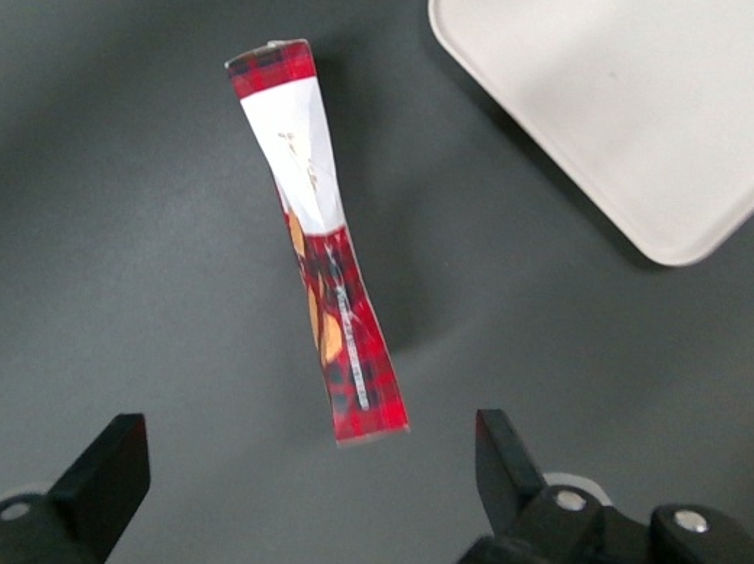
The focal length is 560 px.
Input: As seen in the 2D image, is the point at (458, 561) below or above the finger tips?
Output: Below.
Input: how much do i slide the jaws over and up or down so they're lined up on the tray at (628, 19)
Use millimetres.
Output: 195 right / 158 up
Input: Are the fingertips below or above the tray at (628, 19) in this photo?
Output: Below.
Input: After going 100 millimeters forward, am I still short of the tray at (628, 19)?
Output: Yes.
